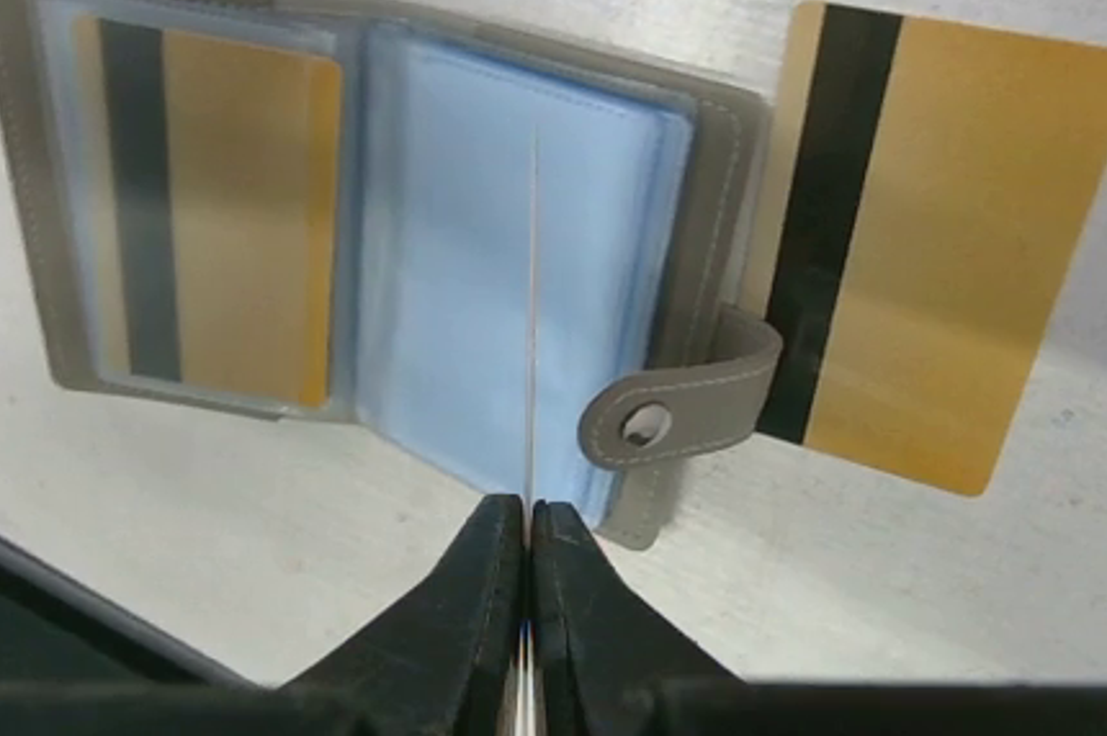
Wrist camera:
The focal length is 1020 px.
What are the camera-frame x, y, z coordinates of the gold VIP credit card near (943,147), in cm? The axes are x right, y up, z backward. (6.6, 4.0, -16.8)
